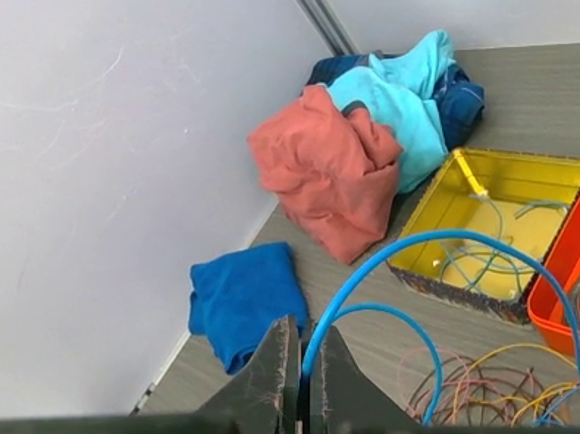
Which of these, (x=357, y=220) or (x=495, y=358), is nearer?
(x=495, y=358)

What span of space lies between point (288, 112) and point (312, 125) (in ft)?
0.214

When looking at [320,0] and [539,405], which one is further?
[320,0]

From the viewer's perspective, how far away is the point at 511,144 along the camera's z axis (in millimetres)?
695

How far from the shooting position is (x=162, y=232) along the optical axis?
34.10 inches

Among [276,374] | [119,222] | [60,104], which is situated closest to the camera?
[276,374]

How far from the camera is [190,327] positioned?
0.830m

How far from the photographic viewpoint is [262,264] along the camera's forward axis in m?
0.775

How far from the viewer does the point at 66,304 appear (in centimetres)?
79.3

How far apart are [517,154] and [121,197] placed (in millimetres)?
523

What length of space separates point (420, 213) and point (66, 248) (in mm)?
468

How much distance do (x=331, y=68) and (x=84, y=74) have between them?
394mm

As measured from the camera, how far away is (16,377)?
76.5cm

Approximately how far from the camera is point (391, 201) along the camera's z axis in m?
0.688

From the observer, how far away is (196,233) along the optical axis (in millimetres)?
903

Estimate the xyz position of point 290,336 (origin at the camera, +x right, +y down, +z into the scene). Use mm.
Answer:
(0, 27, 128)

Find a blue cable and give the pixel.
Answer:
(458, 235)

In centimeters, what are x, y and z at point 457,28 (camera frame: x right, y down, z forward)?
(24.2, -27.1, 84.1)
